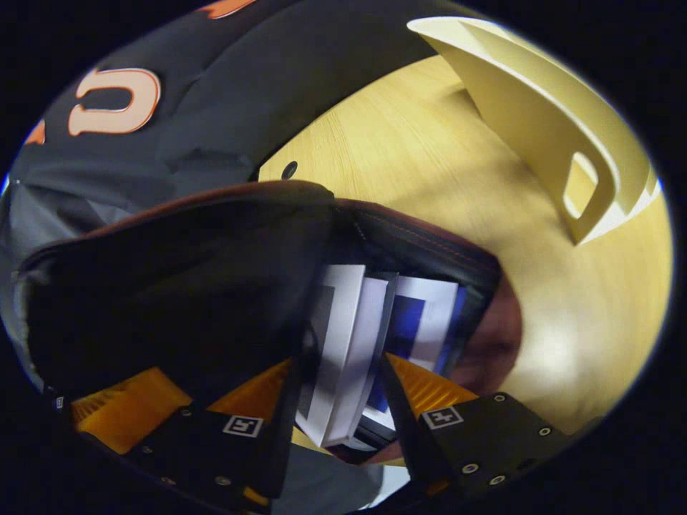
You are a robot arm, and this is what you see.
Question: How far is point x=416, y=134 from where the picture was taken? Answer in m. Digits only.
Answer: 0.296

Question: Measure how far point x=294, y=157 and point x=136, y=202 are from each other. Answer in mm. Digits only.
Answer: 513

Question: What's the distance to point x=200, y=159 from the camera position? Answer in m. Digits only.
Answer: 0.500

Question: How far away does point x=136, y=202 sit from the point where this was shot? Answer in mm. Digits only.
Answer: 466

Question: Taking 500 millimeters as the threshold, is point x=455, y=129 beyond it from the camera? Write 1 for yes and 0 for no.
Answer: 0

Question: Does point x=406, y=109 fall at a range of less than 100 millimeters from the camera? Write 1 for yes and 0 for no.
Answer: 0

